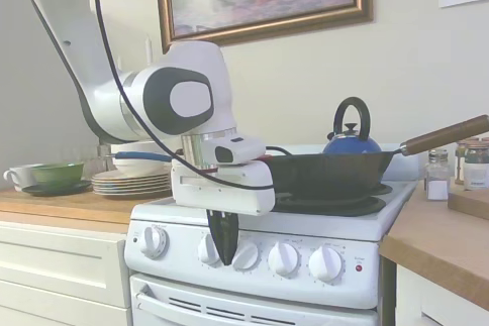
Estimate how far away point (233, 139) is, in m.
0.58
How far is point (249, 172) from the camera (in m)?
0.55
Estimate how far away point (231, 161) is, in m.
0.55
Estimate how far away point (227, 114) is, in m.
0.59
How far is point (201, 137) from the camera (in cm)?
57.3
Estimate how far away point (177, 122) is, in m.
0.50
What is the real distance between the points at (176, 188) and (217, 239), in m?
0.11
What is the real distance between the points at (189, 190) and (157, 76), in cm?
22.2
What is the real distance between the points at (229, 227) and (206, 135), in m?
0.15
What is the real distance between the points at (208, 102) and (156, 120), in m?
0.08
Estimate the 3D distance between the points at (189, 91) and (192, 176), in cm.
17.4
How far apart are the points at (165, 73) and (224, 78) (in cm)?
11.2
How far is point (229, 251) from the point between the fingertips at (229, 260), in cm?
2.6
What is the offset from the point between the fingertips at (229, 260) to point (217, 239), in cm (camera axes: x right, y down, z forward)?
-1.9, -3.7, -1.1
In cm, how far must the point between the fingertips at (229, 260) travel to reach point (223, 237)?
4.8
